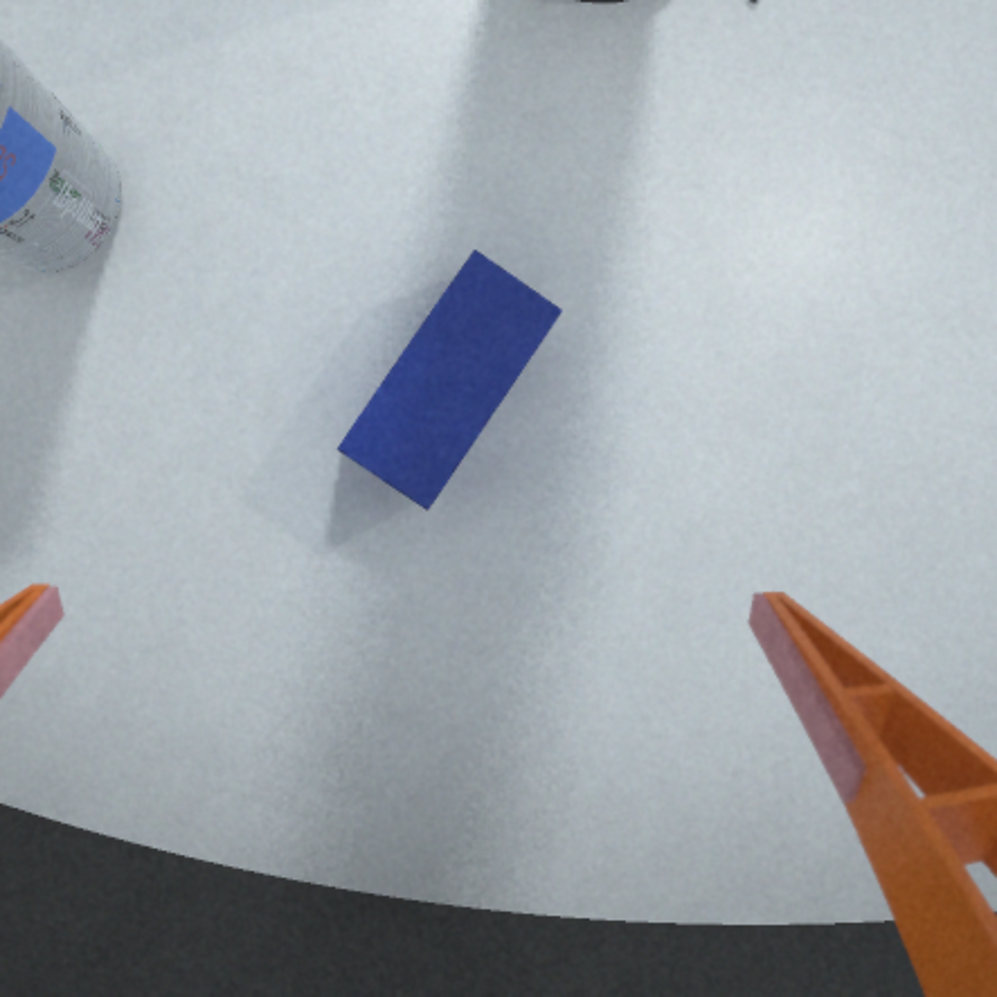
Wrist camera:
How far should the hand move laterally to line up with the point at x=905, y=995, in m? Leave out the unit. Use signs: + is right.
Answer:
0.185
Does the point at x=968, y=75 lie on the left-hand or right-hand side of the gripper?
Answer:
right
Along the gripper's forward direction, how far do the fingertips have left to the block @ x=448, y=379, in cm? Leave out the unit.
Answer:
13.8
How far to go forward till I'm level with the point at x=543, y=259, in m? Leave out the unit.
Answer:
0.194
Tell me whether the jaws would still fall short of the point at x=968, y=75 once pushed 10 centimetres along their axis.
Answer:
yes
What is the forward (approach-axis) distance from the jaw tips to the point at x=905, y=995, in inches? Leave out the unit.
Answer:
2.3
